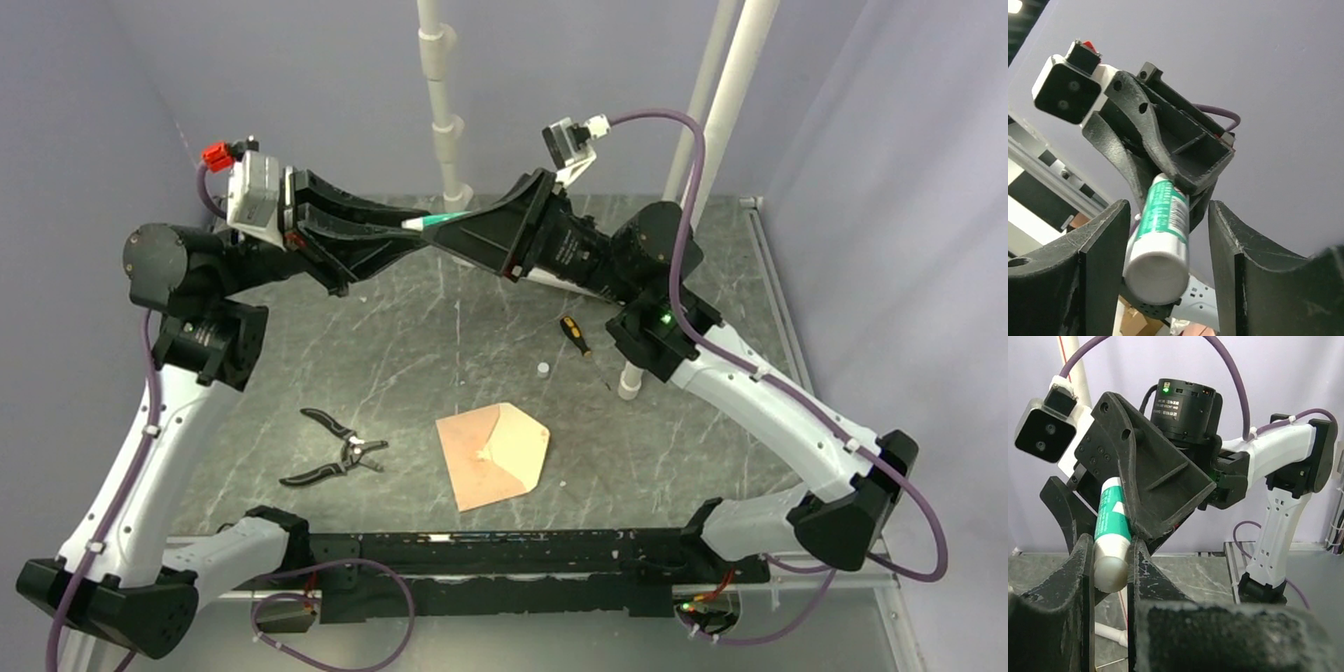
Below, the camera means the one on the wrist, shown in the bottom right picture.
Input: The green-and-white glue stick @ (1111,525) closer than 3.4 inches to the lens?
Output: Nope.
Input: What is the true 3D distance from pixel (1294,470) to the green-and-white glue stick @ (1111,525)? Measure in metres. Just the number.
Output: 0.452
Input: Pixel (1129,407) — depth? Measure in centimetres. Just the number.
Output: 20.9
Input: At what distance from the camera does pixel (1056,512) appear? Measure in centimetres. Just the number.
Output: 22.5
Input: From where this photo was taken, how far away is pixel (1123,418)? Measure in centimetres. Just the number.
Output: 19.3
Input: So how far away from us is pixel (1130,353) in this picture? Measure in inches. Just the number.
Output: 28.0
